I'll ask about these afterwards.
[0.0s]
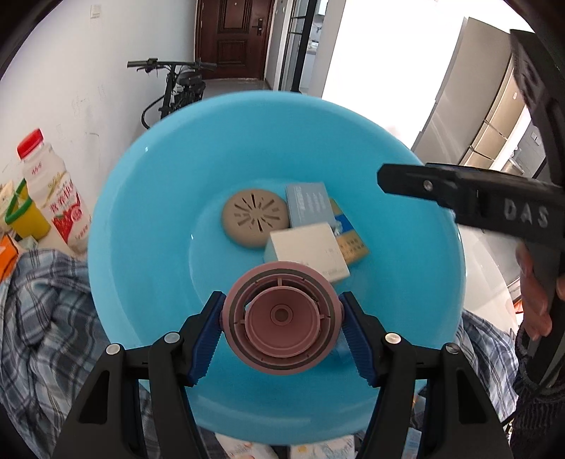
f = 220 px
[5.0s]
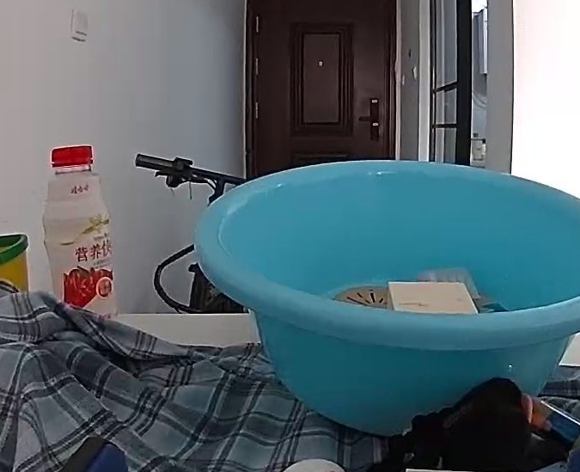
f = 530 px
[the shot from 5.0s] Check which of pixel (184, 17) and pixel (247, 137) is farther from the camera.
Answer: Pixel (247, 137) lies farther out.
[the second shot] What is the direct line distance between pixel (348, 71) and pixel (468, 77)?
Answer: It's about 72.1 inches.
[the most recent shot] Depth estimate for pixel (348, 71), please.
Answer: 162.7 inches or so.
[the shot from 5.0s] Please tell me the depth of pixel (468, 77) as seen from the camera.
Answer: 95.8 inches.
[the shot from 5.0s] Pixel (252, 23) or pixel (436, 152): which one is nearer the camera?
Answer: I'd say pixel (436, 152).
